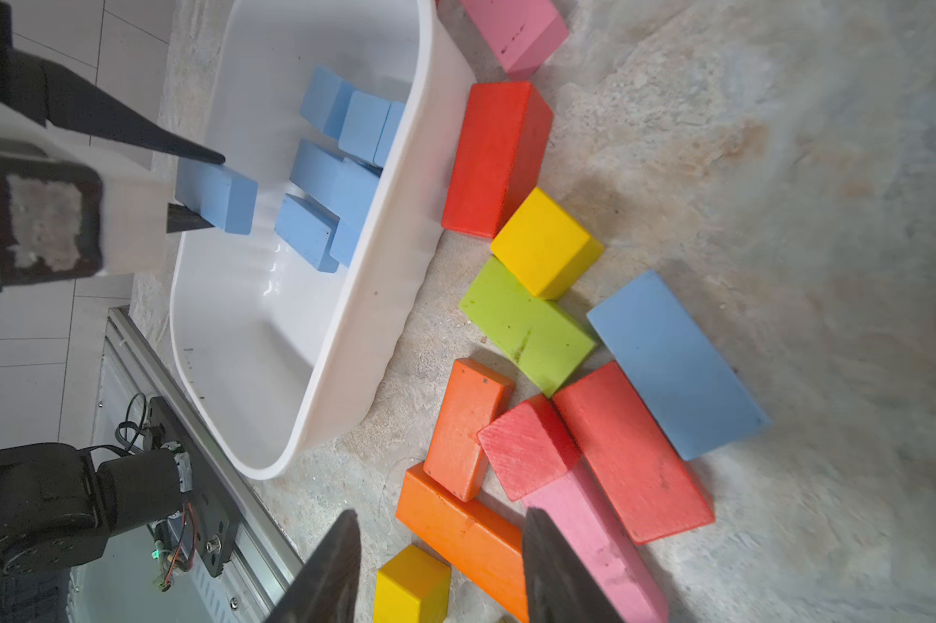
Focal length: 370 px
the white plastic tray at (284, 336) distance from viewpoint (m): 0.29
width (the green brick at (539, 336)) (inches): 1
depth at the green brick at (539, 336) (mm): 163
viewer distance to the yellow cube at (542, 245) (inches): 6
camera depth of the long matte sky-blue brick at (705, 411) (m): 0.13
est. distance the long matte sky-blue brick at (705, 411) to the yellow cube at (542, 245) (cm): 8
